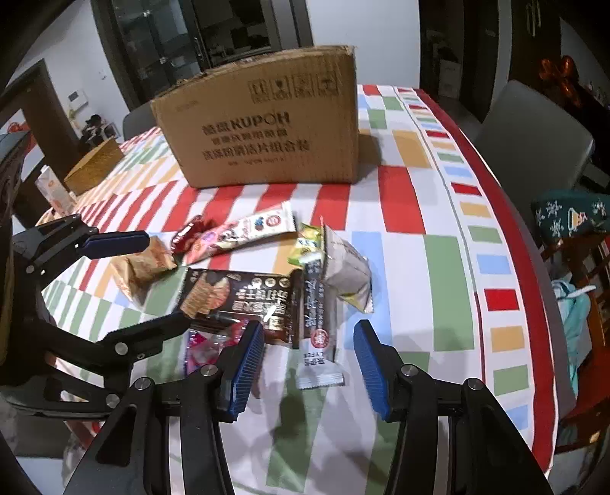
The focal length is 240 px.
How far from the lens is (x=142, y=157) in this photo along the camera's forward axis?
1.543 ft

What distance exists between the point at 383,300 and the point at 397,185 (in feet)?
0.475

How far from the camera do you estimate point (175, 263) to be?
0.745ft

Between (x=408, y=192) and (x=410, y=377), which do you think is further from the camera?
(x=408, y=192)

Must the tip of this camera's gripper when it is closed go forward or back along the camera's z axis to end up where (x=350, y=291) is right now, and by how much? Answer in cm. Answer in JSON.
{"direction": "forward", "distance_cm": 3.7}

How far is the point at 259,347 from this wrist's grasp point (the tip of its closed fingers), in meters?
0.032

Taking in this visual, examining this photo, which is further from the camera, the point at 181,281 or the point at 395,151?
the point at 395,151

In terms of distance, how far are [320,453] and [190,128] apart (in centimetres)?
32.9

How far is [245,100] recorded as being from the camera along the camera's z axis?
181mm

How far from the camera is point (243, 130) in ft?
0.693

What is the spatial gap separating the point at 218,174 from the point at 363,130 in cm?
23.7

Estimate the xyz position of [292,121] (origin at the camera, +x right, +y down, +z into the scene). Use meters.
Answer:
(-0.016, -0.136, 0.198)

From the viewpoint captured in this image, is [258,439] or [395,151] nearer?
[258,439]

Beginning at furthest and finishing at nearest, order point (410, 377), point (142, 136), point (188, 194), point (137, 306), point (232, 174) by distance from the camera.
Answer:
point (142, 136), point (188, 194), point (232, 174), point (137, 306), point (410, 377)

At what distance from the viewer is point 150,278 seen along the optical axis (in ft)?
0.703

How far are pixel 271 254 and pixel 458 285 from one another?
0.565ft

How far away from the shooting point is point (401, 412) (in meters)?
0.063

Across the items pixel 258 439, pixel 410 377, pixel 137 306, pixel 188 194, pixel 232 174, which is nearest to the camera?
pixel 410 377

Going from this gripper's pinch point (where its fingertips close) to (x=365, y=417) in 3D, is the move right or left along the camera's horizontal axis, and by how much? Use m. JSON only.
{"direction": "right", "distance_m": 0.037}

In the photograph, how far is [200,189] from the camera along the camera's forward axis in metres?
0.302

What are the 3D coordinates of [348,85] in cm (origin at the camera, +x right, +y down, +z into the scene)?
(3.4, -15.2, 15.8)

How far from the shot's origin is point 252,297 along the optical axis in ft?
0.586

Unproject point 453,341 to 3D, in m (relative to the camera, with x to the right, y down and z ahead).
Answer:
(0.111, 0.061, 0.148)

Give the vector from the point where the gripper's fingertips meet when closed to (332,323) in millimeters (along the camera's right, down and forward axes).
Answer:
(17, 10, 44)

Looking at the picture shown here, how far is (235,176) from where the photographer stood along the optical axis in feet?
0.898

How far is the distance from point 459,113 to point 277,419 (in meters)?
3.171

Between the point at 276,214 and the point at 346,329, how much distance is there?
0.125 m
